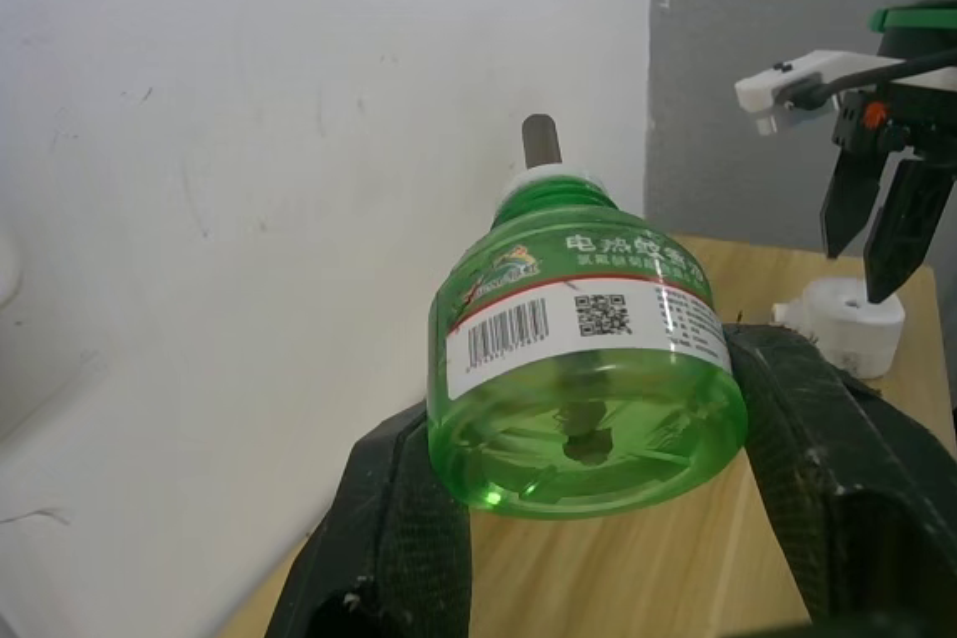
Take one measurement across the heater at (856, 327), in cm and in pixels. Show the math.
True size ≈ 6.3 cm
Opposite edges: (798, 298), (897, 347)
Size in pixels = √((897 − 798)² + (347 − 298)²) = 110 px
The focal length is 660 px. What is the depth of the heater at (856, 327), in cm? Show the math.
Distance from the camera = focal length × true size / size in pixels = 660 × 6.3 / 110 = 37.8 cm
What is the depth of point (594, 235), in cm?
8.5
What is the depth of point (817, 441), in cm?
6.5
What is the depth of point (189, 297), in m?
0.273
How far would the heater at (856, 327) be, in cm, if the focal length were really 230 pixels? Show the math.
Distance from the camera = focal length × true size / size in pixels = 230 × 6.3 / 110 = 13.2 cm
